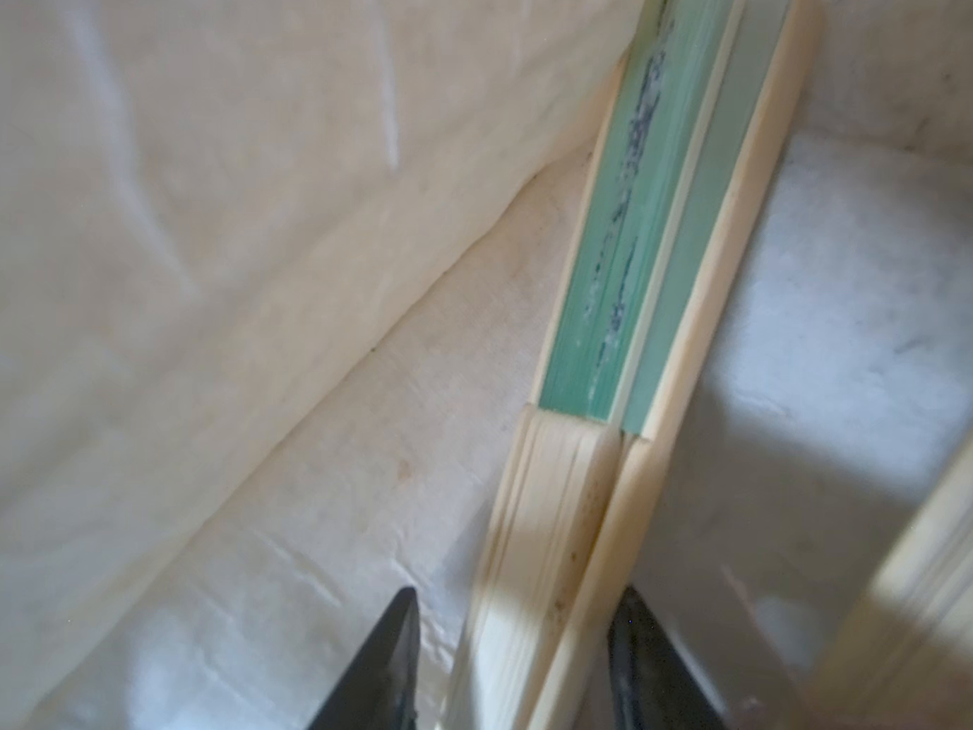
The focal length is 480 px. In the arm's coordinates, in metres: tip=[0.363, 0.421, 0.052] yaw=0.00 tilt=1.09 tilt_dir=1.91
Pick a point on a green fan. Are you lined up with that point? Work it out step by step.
Green fan: at (630, 249)
Going straight down, the gripper lands at: (532, 614)
Offset right in the image: about 0.035 m
Offset up in the image: about 0.057 m
Image right, in the arm's axes = (cos(yaw), sin(yaw)) = (cos(0.00), sin(0.00)) = (1.000, 0.000)
Image up, in the arm's axes = (-sin(yaw), cos(yaw)) = (0.000, 1.000)
Move = offset right * image right + offset up * image up = 0.035 * (1.000, 0.000) + 0.057 * (0.000, 1.000) = (0.035, 0.057) m
New position = tip + move = (0.363, 0.421) + (0.035, 0.057) = (0.398, 0.478) m
Distance to move = sqrt(0.035^2 + 0.057^2) = 0.067 m
Lined up (within 0.02 m)? 0.067 >= 0.02, so no
